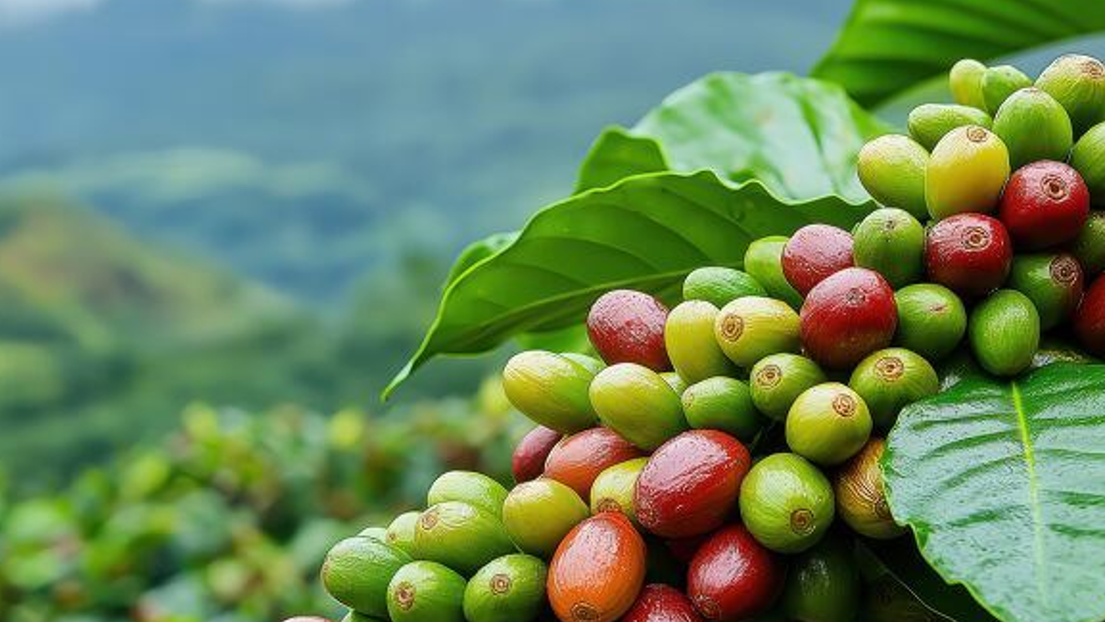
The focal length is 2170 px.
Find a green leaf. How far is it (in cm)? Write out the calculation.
Location: (611, 256)
Opposite edges: (388, 390), (837, 198)
Span in the image = √((837 - 388)² + (390 - 198)²) = 488 px
True span ≈ 7.4 cm
Depth = focal length · true span / span in the image = 2170 · 7.4 / 488 = 32.9 cm
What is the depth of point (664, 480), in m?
0.278
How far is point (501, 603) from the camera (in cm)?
28.4
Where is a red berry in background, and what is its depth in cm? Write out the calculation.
Location: (691, 484)
Opposite edges: (643, 526), (739, 440)
Span in the image = √((739 - 643)² + (526 - 440)²) = 129 px
True span ≈ 1.7 cm
Depth = focal length · true span / span in the image = 2170 · 1.7 / 129 = 28.6 cm
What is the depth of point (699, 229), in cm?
32.7
